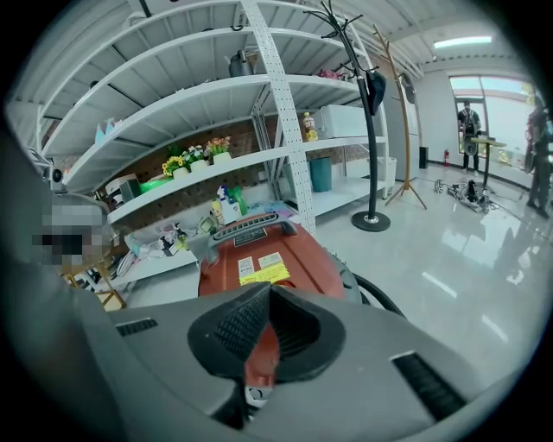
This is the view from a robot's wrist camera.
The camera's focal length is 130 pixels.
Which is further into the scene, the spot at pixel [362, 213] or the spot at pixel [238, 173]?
spot at pixel [238, 173]
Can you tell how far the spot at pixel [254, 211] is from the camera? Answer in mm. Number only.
853
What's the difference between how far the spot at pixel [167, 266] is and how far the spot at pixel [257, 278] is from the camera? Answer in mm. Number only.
522
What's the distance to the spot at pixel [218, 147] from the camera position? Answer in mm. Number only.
734
